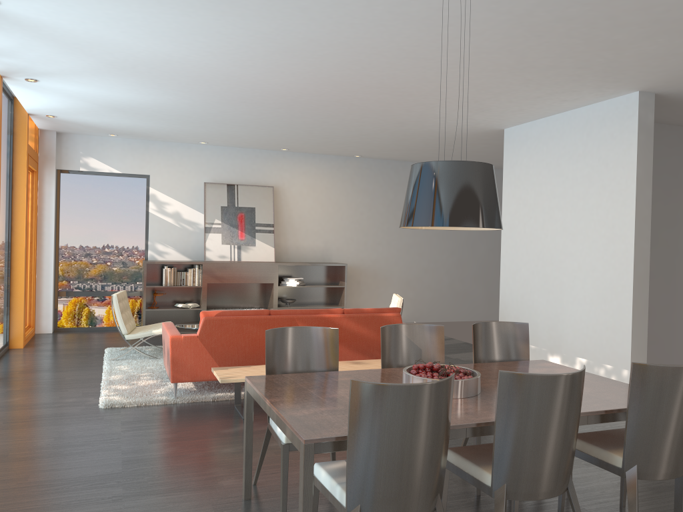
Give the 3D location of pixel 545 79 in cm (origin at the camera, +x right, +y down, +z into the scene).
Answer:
(197, -166, 573)

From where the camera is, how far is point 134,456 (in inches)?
161

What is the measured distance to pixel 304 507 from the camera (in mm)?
2380

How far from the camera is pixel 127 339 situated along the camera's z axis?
23.5 feet

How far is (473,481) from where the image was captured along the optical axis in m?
2.77

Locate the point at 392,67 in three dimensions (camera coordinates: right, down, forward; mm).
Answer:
(470, -1695, 5450)

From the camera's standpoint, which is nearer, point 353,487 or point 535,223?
point 353,487

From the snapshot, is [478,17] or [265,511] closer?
[265,511]

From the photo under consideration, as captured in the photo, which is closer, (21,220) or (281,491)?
(281,491)

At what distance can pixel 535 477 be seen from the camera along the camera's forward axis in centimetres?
260

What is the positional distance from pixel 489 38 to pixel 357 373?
9.27 ft

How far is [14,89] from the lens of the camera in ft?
21.7

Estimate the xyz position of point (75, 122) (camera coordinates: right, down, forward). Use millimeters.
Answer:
(-3791, -1834, 8437)

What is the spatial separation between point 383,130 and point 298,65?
3.15 meters

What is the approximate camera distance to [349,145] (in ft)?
32.0

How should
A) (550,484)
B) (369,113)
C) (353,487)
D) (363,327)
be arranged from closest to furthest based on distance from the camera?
(353,487) → (550,484) → (363,327) → (369,113)

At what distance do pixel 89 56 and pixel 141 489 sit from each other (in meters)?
3.83

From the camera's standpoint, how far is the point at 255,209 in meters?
10.3

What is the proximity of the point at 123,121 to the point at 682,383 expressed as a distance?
762cm

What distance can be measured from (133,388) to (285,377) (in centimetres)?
291

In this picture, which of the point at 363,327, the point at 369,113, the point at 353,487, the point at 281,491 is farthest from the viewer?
the point at 369,113

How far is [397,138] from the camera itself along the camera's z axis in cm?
905

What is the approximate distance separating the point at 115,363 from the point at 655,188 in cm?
702
